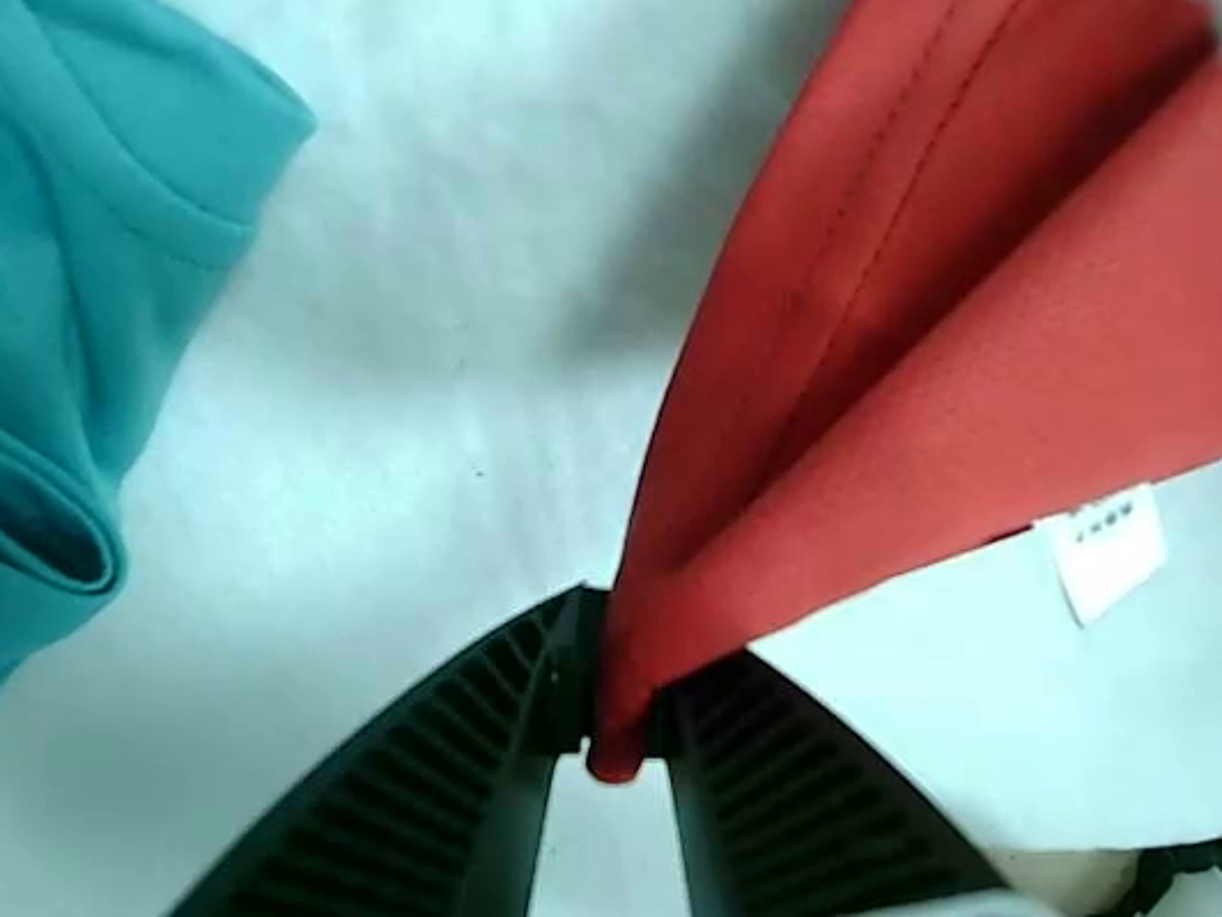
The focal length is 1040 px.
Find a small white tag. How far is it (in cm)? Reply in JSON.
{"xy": [1101, 552], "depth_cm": 18.7}
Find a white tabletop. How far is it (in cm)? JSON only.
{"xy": [467, 336], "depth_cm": 16.0}
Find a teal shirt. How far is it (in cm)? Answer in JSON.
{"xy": [51, 272], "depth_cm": 12.8}
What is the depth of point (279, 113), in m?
0.122
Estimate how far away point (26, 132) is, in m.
0.120
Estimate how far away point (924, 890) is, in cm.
8.4
